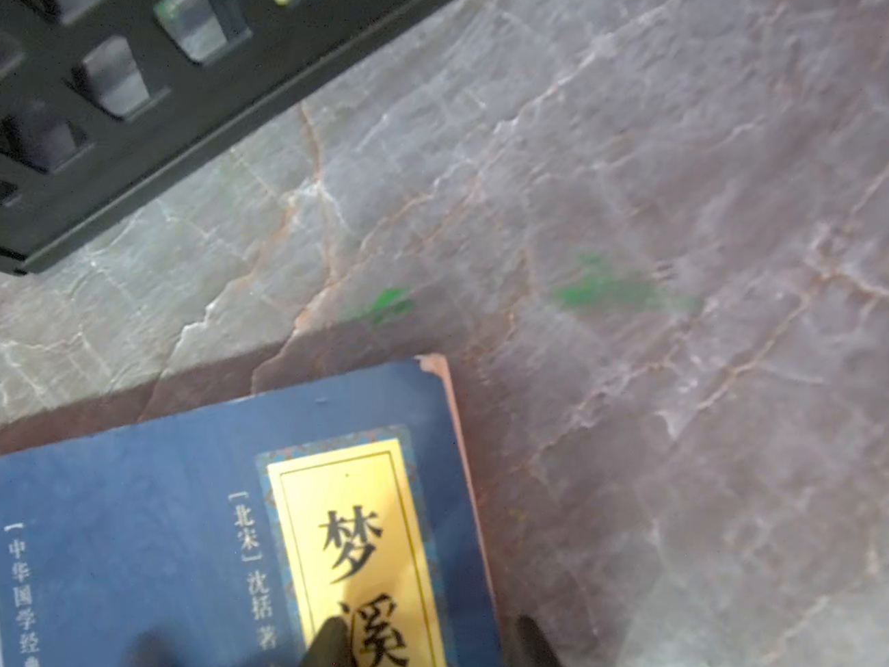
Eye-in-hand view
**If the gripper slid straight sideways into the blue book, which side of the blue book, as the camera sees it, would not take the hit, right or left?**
Left

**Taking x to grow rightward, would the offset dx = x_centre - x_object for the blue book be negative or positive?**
Positive

